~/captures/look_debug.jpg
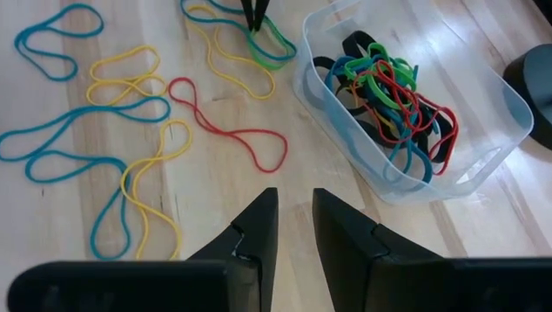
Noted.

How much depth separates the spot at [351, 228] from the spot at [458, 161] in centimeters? 24.3 cm
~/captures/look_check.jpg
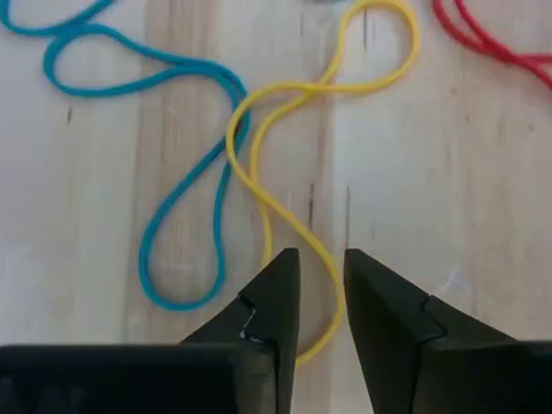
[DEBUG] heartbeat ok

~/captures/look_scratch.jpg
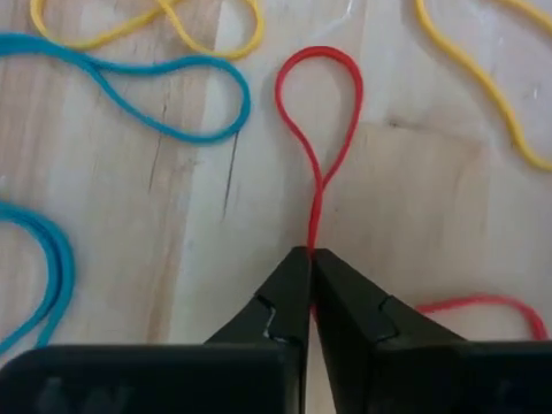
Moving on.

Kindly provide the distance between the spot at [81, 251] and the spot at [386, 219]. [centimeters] 9.1 cm
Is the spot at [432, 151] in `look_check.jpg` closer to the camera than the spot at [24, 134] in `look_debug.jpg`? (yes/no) yes
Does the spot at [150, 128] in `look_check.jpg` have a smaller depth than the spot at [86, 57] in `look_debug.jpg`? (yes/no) yes
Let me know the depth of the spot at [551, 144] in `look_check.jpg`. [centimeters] 12.1 cm
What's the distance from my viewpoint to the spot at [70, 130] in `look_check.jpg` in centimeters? 14.0 cm
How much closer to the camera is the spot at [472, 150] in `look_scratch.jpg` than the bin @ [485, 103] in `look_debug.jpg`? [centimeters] 24.1 cm
